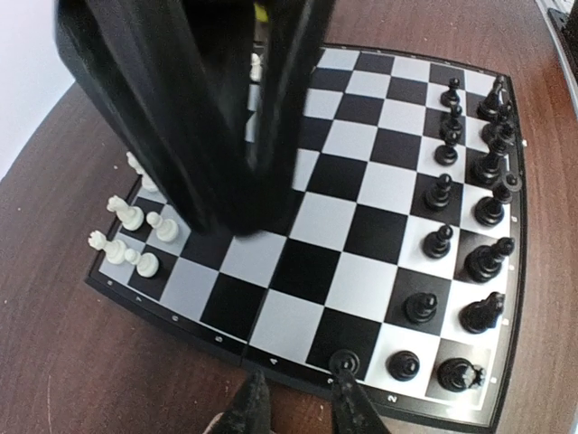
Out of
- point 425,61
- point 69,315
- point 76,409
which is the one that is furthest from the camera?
point 425,61

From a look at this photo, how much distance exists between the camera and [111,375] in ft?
0.560

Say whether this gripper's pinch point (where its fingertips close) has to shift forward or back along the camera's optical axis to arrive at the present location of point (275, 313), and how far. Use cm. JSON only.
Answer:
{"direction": "forward", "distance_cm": 6.5}

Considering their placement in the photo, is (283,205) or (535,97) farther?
(535,97)

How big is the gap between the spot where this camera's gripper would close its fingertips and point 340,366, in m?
0.054

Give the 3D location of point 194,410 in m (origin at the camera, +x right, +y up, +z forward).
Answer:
(-0.062, -0.112, 0.154)

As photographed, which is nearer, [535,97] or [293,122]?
[293,122]

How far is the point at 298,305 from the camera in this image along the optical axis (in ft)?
0.517

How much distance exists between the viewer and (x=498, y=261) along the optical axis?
130 mm

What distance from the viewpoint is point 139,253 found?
7.39 inches

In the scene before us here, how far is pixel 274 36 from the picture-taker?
0.063m

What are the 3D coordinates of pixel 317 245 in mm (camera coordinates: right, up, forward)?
(11, -11, 170)

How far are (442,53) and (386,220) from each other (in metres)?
0.214

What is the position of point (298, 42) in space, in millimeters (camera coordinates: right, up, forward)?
(0, 42, 63)

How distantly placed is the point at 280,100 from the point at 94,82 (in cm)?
4.6

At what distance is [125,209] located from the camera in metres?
0.186

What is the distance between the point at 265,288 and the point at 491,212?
0.136 meters

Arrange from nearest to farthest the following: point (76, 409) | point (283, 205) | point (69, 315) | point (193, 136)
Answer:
point (193, 136) < point (283, 205) < point (76, 409) < point (69, 315)

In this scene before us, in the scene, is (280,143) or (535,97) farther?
(535,97)

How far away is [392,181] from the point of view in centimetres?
18.0

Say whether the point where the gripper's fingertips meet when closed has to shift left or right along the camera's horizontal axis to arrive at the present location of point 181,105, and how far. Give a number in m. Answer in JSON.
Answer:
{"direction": "left", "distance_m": 0.021}

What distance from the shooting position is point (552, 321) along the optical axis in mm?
137

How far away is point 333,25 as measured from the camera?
30.3 cm

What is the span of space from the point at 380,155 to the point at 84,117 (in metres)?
0.377

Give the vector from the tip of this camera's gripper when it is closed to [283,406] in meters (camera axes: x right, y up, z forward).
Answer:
(-0.009, -0.048, 0.056)

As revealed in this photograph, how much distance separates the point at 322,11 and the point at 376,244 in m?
0.126
